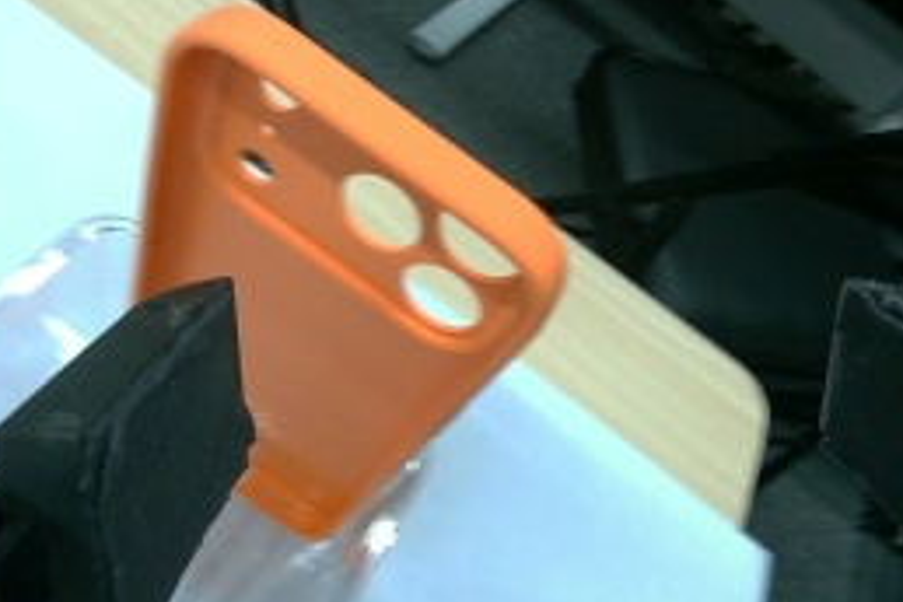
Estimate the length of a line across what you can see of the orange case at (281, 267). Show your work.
Actual size ≈ 7.4 cm
Edges: (152, 168), (460, 405)
Size in pixels = √((460 - 152)² + (405 - 168)²) = 389 px
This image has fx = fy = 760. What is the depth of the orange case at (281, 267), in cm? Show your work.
Depth = focal length · actual size / size in pixels = 760 · 7.4 / 389 = 14.5 cm
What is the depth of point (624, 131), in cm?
79.5
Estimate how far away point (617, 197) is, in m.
0.691
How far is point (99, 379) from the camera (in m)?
0.070
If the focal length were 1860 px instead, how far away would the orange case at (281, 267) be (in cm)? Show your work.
Depth = focal length · actual size / size in pixels = 1860 · 7.4 / 389 = 35.4 cm
